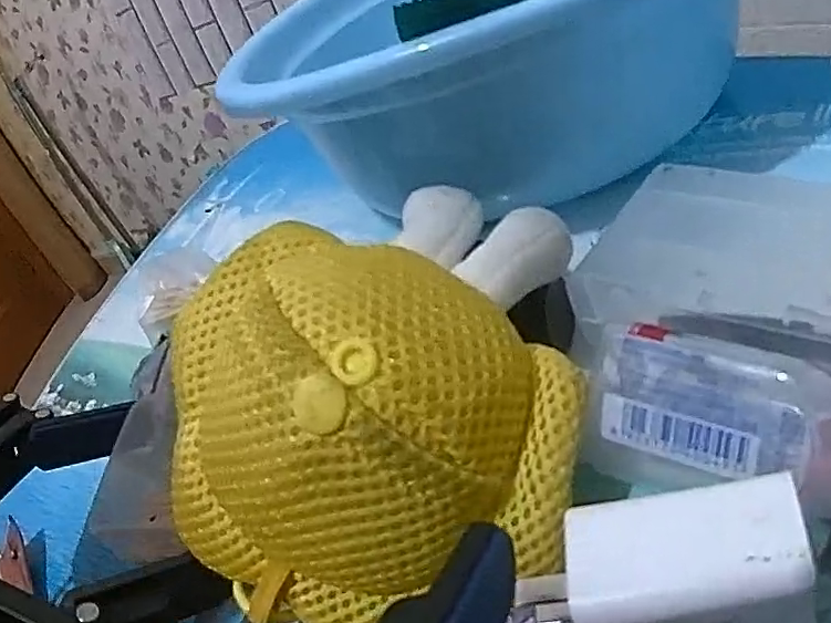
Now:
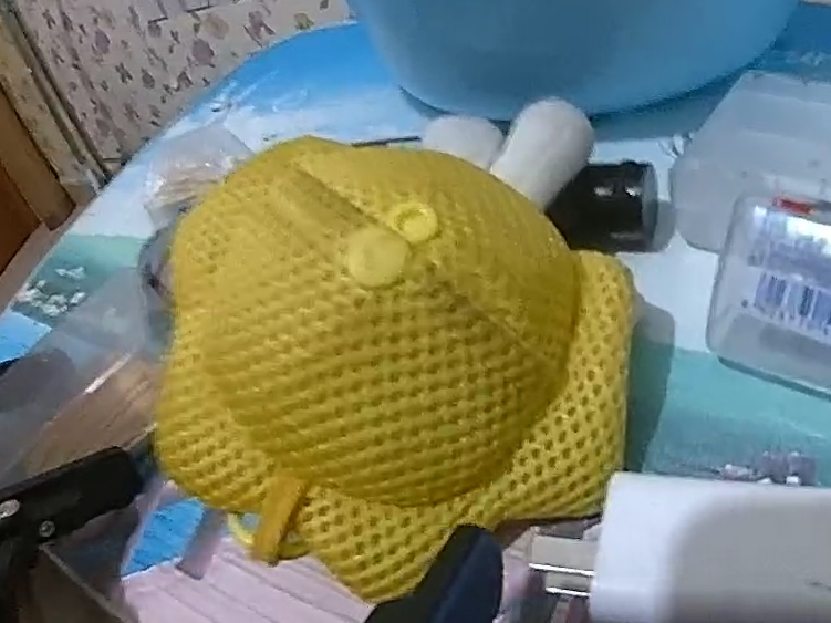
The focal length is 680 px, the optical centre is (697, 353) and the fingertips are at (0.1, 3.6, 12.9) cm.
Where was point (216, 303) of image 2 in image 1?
[205, 417]
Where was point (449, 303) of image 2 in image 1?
[386, 447]
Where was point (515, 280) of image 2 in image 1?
[451, 412]
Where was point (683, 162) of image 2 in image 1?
[579, 278]
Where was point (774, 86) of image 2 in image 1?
[679, 180]
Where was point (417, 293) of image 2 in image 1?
[357, 438]
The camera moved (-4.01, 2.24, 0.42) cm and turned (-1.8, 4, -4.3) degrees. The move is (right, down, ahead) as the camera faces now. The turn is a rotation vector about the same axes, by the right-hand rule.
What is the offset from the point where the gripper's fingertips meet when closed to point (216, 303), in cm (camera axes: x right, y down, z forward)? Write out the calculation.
Same point in image 1: (205, 417)
Lens distortion: too large to triangulate
Depth by eye: about 11.4 cm
Right of the camera: about -9.9 cm
Down from the camera: about -1.0 cm
From the fingertips = (right, down, depth) - fingertips = (-9.9, -1.0, 11.4) - (0.1, 3.6, 12.9) = (-10.0, -4.6, -1.5) cm
Is that point where the fingertips would close? no
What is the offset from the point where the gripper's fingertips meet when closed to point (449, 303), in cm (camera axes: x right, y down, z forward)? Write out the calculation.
Same point in image 1: (386, 447)
Lens distortion: too large to triangulate
Depth by eye: about 11.9 cm
Right of the camera: about -4.6 cm
Down from the camera: about -0.9 cm
From the fingertips = (right, down, depth) - fingertips = (-4.6, -0.9, 11.9) - (0.1, 3.6, 12.9) = (-4.7, -4.5, -1.0) cm
Is that point where the fingertips would close? no
